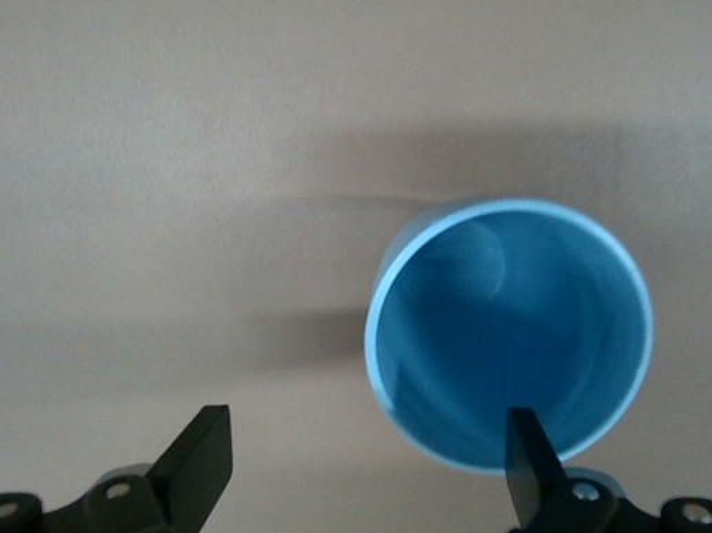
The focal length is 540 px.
the blue cup distance (gripper tips) = 9.7 cm
